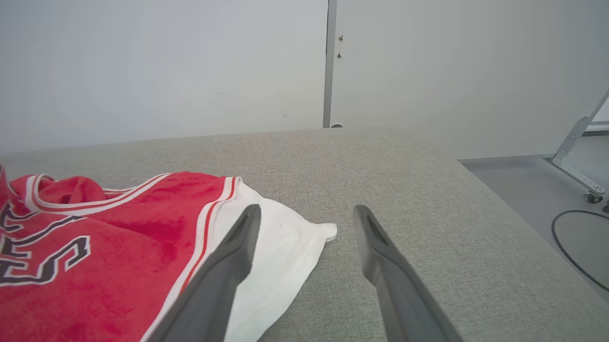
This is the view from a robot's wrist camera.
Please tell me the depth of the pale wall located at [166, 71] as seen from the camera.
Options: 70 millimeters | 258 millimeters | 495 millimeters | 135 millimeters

495 millimeters

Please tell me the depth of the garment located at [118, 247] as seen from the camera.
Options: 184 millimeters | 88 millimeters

184 millimeters

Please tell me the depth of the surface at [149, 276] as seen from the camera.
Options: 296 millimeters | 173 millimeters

173 millimeters

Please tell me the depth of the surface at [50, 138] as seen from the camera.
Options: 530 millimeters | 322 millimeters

530 millimeters

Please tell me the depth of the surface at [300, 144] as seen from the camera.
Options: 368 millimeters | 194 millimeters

368 millimeters

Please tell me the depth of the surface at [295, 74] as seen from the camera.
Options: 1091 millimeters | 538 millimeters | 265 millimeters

538 millimeters

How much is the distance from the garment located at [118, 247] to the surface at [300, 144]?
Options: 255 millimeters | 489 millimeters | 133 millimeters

255 millimeters

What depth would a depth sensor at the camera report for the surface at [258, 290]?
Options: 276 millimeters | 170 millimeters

170 millimeters

